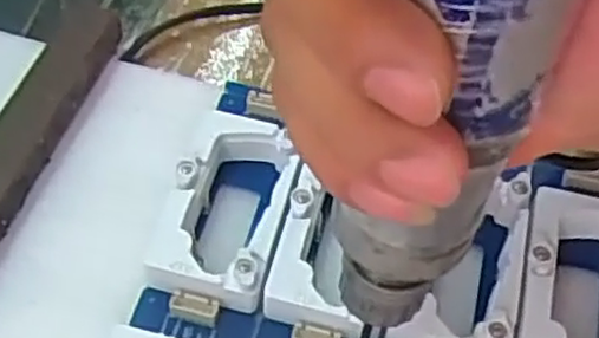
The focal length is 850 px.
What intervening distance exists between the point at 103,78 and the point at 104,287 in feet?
0.310

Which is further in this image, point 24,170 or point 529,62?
point 24,170

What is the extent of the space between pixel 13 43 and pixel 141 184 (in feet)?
0.298

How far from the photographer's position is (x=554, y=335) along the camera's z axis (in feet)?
0.876

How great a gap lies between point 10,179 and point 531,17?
0.673 ft

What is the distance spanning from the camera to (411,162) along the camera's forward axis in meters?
0.164

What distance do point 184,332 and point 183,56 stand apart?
139 millimetres

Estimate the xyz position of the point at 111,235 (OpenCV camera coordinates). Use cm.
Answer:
(-6.6, 2.4, 30.0)

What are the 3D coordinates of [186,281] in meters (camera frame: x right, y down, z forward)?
(-0.037, 0.037, 0.275)

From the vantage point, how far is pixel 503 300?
27.4cm

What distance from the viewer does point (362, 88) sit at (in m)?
0.157

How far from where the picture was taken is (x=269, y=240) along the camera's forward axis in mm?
279

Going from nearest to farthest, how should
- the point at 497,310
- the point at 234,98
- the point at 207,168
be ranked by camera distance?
the point at 497,310, the point at 207,168, the point at 234,98

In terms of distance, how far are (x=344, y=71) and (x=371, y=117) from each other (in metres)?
0.010

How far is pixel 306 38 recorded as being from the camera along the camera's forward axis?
160 mm

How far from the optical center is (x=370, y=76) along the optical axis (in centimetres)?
15.4

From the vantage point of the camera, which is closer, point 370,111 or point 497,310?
point 370,111

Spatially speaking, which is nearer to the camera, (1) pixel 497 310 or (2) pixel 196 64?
(1) pixel 497 310

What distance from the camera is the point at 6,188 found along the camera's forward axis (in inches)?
11.60

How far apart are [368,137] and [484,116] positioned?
0.024 meters

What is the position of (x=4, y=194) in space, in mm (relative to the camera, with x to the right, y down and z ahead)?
(-102, 9, 293)

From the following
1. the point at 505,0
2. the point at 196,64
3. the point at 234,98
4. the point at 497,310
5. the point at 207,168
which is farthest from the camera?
the point at 196,64

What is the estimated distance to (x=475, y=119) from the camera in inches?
6.65
